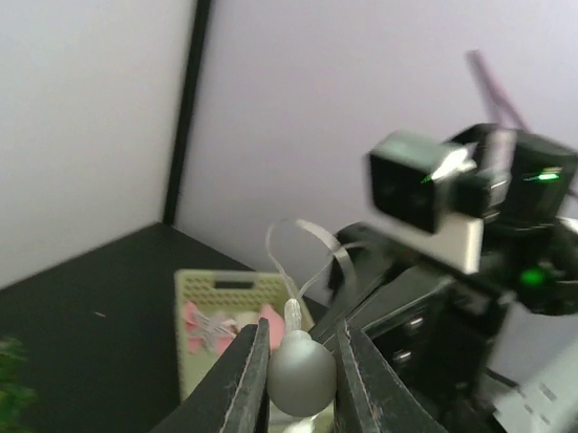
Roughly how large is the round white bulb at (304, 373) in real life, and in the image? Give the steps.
Real size ≈ 1.5 cm
Edge pixels: (278, 407), (325, 348)
Apparent size = √((325 - 278)² + (407 - 348)²) = 75 px
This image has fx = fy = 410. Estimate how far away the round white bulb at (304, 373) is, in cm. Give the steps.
Distance = focal length · real size / apparent size = 410 · 1.5 / 75 = 8.2 cm
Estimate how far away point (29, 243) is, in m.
0.71
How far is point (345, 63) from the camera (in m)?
0.77
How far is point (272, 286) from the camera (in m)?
0.77
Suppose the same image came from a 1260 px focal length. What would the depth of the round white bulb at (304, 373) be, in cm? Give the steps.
Distance = focal length · real size / apparent size = 1260 · 1.5 / 75 = 25.2 cm
